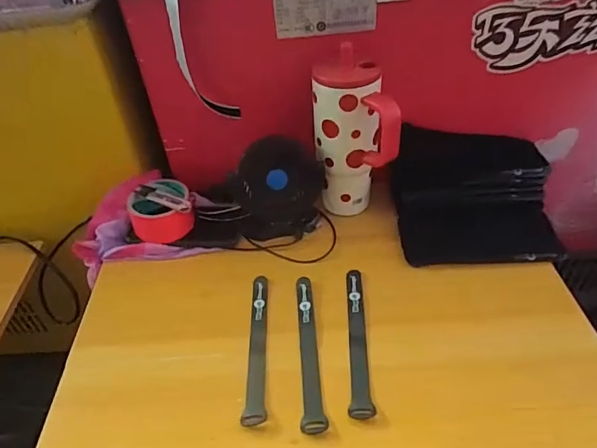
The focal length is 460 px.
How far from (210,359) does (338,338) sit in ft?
0.480

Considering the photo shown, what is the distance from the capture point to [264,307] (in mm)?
563

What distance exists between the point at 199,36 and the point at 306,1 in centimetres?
15.3

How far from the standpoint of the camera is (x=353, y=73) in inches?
21.64

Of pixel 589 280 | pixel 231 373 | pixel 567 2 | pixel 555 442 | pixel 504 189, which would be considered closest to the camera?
pixel 555 442

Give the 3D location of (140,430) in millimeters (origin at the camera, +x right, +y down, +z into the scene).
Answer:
(-156, 204, 444)

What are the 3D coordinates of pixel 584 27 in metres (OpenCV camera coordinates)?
(0.351, -0.242, 0.575)

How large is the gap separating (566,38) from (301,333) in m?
0.491

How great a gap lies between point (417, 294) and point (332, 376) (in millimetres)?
148

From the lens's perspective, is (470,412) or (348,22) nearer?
(470,412)

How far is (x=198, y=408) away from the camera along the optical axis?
0.464 metres

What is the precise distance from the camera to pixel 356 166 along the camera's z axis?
2.006 feet

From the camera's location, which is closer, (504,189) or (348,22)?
(348,22)

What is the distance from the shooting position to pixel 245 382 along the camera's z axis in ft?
1.601

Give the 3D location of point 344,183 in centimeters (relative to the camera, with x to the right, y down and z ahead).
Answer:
(6.3, -5.7, 64.1)

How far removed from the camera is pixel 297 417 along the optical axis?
0.457 m

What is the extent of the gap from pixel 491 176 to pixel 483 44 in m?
0.181

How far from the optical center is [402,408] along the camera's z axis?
456 millimetres

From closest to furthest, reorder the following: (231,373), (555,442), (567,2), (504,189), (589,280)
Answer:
(555,442) → (231,373) → (567,2) → (504,189) → (589,280)

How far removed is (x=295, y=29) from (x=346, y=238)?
28.3 cm

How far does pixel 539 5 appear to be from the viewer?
22.03 inches

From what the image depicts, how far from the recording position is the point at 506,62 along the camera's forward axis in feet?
1.992

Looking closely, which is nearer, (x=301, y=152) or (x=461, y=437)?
(x=461, y=437)
